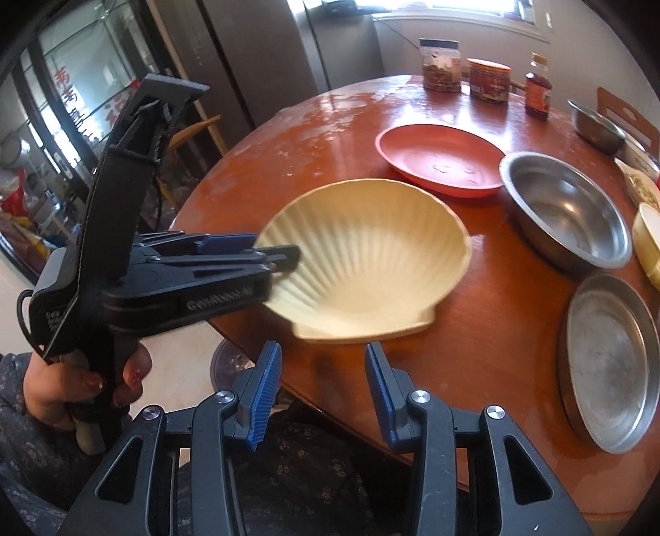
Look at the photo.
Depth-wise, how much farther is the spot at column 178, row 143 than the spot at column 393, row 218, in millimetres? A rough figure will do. ~740 millimetres.
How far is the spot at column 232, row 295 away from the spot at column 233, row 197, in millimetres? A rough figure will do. ~231 millimetres.
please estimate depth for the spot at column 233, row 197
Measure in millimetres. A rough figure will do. ~298 millimetres.
